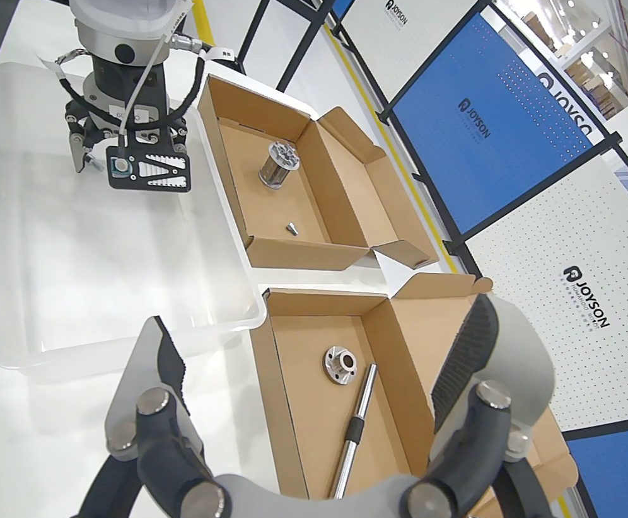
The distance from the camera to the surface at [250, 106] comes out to fifty-nine centimetres.
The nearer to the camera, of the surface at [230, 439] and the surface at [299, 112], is the surface at [230, 439].
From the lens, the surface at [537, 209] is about one hundred eighty-nine centimetres away.
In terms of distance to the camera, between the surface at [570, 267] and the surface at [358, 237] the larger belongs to the surface at [570, 267].
